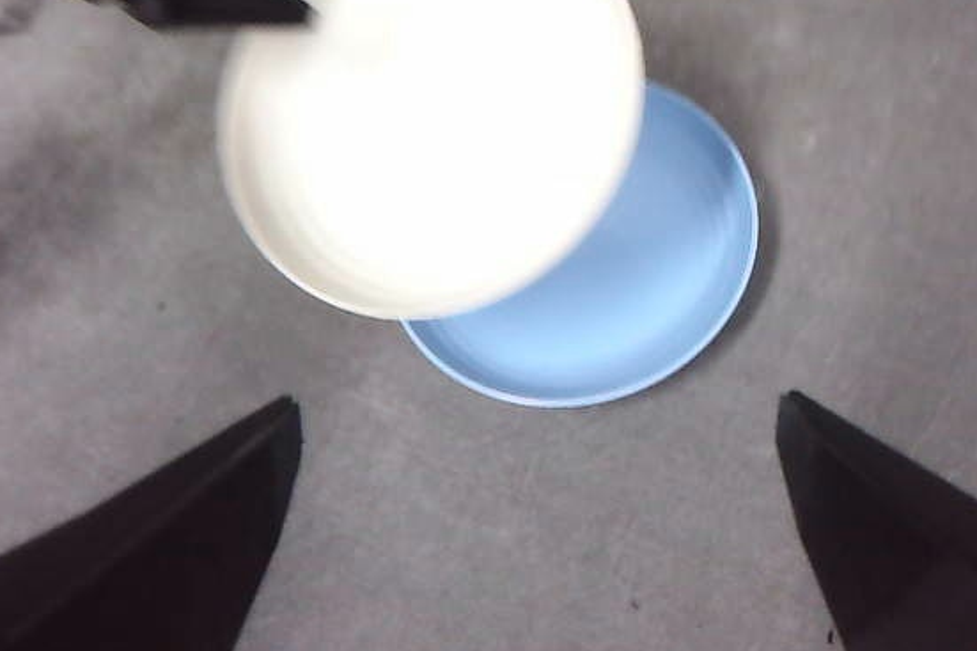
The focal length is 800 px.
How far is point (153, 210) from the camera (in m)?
0.506
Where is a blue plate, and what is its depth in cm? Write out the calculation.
Position in the image: (653, 284)
Endpoints: (491, 397), (740, 154)
Apparent span = √((740 − 491)² + (397 − 154)²) = 348 px
True span ≈ 18.0 cm
Distance = focal length × true span / apparent span = 800 × 18.0 / 348 = 41.4 cm
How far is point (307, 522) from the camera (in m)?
0.393
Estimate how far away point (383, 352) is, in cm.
43.2
